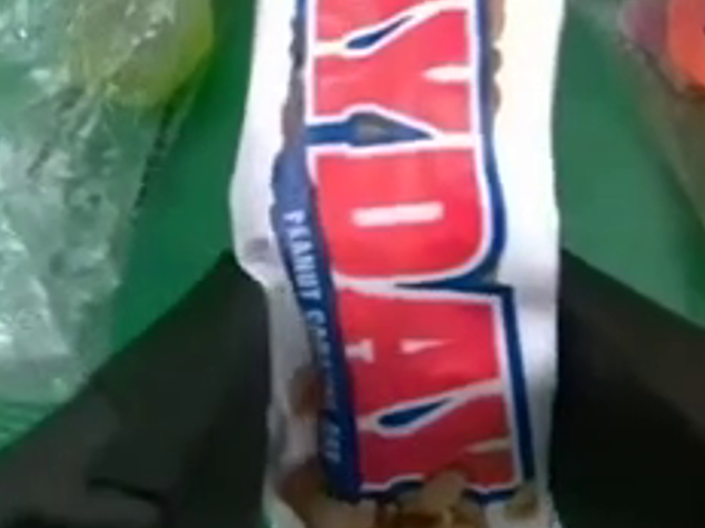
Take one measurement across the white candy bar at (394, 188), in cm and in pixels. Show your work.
Real size ≈ 3.0 cm
Edges: (233, 183), (557, 195)
Apparent size = √((557 - 233)² + (195 - 183)²) = 324 px
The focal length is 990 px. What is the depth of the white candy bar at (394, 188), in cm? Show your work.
Distance = focal length · real size / apparent size = 990 · 3.0 / 324 = 9.2 cm
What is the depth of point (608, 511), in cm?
8.1
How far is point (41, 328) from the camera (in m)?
0.115
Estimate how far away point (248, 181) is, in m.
0.094
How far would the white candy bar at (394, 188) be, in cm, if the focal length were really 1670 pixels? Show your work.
Distance = focal length · real size / apparent size = 1670 · 3.0 / 324 = 15.5 cm
